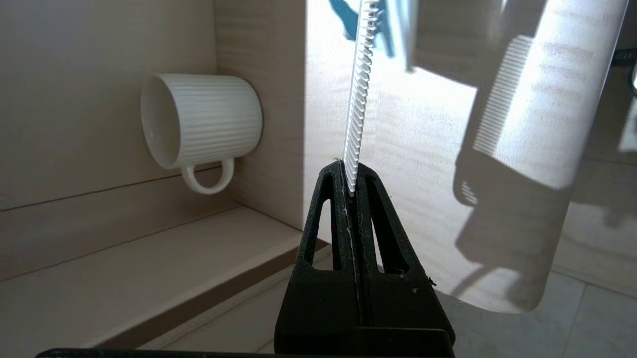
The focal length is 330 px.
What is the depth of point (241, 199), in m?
0.417
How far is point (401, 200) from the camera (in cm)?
26.1
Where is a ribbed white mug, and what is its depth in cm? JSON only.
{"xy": [202, 118], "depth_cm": 30.1}
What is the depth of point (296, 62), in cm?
30.7
